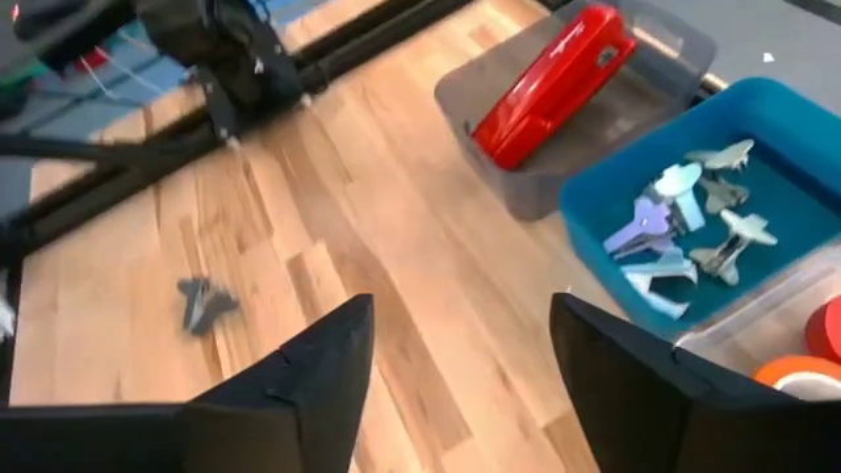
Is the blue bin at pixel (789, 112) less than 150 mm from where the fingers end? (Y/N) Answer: N
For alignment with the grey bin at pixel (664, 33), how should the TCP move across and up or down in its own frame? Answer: It's 190 mm right and 91 mm up in the gripper's frame.
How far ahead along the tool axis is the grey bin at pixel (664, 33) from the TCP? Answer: That'd be 303 mm.
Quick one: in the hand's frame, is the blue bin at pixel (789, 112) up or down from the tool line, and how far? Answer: The up/down move of the end effector in its own frame that lines it up with the blue bin at pixel (789, 112) is 32 mm up.
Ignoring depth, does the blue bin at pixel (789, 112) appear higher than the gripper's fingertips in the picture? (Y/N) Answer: Y.
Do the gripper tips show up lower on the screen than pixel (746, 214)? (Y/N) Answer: Y.
